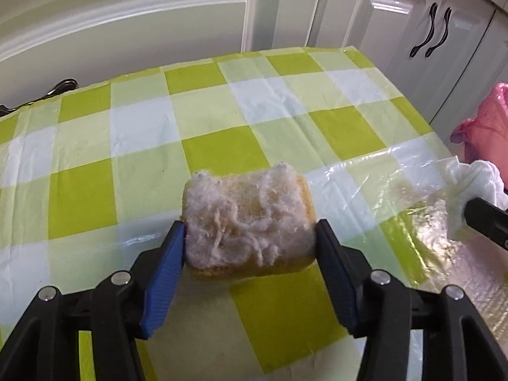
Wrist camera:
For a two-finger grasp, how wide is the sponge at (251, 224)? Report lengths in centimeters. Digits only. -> 6.0
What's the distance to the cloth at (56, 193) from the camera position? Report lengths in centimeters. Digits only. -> 16.2
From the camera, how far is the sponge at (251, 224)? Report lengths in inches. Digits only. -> 4.6
